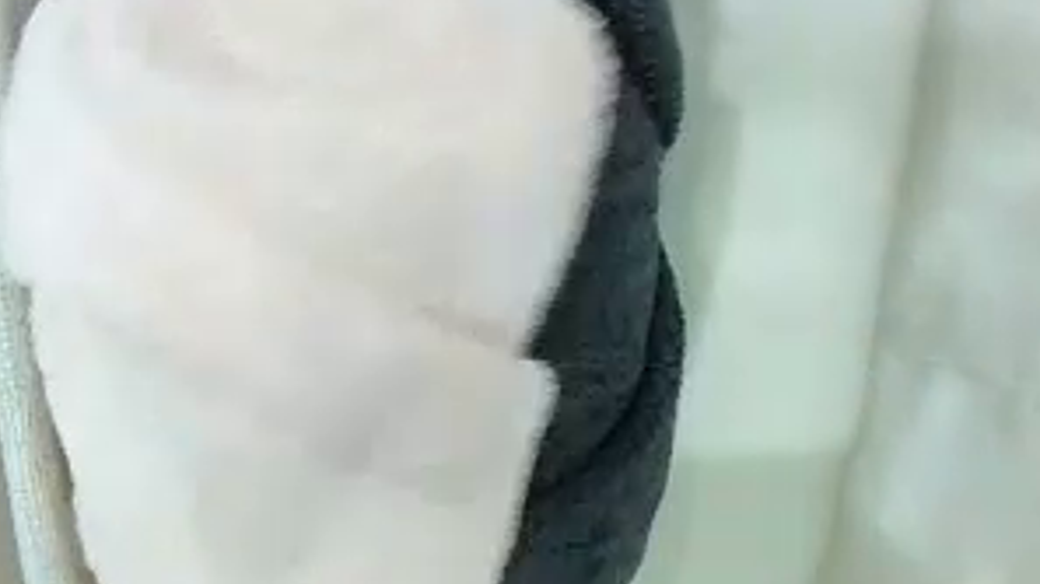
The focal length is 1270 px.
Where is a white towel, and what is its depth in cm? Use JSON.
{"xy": [309, 120], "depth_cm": 14.3}
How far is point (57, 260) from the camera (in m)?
0.146
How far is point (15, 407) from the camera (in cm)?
16.8
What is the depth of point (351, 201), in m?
0.146
